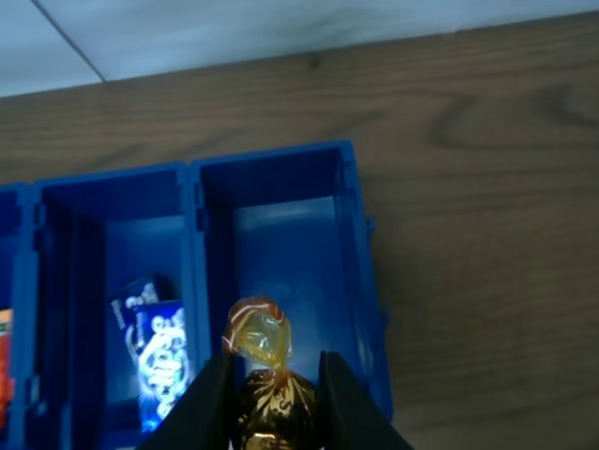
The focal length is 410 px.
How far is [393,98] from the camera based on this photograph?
34.5 centimetres

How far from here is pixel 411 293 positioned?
30.1cm

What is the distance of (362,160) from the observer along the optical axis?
0.330 m

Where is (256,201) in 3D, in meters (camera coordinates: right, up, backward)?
(-0.033, 0.017, -0.308)

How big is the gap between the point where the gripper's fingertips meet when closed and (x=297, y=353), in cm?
19.6

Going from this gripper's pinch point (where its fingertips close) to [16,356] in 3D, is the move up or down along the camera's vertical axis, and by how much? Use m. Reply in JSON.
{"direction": "down", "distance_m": 0.040}

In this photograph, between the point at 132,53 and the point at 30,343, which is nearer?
the point at 30,343

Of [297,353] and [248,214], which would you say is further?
[248,214]

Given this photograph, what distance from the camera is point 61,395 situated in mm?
236

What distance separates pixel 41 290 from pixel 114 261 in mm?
78

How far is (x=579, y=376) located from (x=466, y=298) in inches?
3.48

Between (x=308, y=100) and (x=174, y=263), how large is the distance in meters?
0.173

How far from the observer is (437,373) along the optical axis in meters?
0.285

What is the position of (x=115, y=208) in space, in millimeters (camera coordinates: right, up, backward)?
(-132, 12, -288)

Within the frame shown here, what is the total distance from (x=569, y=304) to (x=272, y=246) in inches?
8.53

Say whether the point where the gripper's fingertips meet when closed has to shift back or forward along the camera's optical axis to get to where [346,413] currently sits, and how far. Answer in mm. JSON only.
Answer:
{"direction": "back", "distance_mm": 33}

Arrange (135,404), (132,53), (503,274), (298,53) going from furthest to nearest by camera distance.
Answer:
(298,53) → (132,53) → (503,274) → (135,404)

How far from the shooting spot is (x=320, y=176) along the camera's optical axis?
0.278m

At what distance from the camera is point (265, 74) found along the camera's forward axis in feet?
1.165

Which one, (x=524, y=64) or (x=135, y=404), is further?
(x=524, y=64)

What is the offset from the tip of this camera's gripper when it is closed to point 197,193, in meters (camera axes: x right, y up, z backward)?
(-0.057, 0.050, -0.140)

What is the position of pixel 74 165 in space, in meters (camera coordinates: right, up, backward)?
(-0.190, 0.050, -0.337)

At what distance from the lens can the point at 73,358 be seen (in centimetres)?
25.1

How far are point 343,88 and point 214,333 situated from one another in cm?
23.2

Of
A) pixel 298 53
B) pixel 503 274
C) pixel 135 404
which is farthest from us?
pixel 298 53

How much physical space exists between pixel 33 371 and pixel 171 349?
0.073 m

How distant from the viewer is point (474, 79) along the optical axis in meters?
0.347
